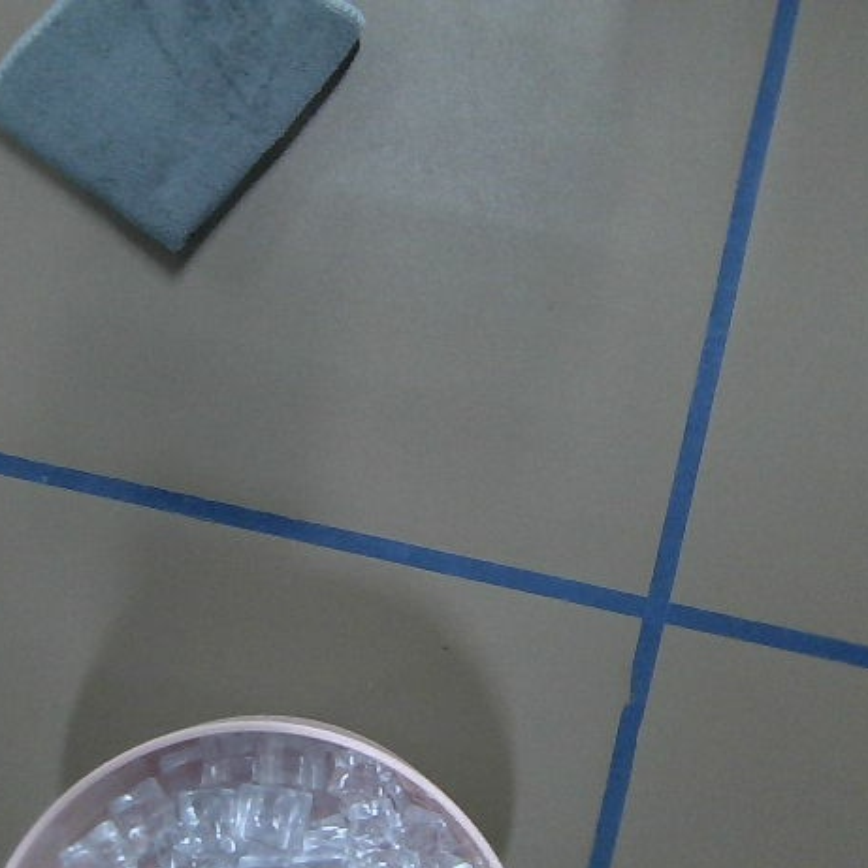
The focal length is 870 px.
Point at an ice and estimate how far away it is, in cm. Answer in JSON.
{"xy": [273, 814], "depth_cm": 33.9}
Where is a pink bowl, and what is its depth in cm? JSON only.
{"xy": [98, 786], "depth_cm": 31.8}
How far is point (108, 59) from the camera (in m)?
0.405
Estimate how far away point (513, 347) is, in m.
0.406
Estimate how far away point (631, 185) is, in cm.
40.7
